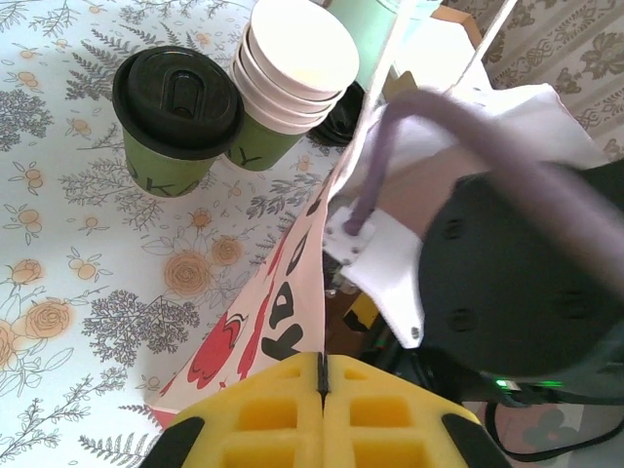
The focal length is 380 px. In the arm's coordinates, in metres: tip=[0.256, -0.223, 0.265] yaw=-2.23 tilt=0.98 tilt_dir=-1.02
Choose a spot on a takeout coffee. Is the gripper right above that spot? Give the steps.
Takeout coffee: pixel (175, 111)
Spot straight below the gripper: (176, 400)
Offset right in the image ≈ -0.041 m
Offset up in the image ≈ 0.174 m
Image right, in the arm's axes = (cos(yaw), sin(yaw)) = (cos(-2.23), sin(-2.23)) = (-0.612, -0.790)
Image up, in the arm's axes = (-sin(yaw), cos(yaw)) = (0.790, -0.612)
Move = offset right * image right + offset up * image up = -0.041 * (-0.612, -0.790) + 0.174 * (0.790, -0.612) = (0.163, -0.074) m
Target = tip + move = (0.256, -0.223) + (0.163, -0.074) = (0.419, -0.297) m
Distance to move = sqrt(0.163^2 + (-0.074)^2) = 0.179 m
Lined up (within 0.02 m)? 0.179 >= 0.02, so no
